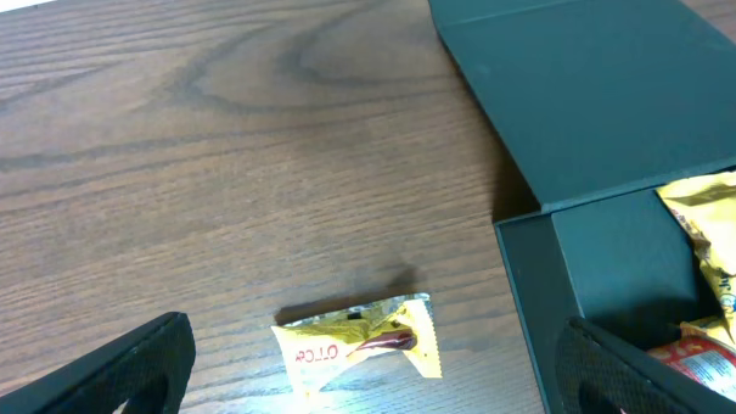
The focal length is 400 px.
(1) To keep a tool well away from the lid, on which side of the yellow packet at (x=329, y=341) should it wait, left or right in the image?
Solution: left
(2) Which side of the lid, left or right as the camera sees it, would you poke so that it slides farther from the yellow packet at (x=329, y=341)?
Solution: left
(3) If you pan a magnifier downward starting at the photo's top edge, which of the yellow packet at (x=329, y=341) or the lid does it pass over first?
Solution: the lid
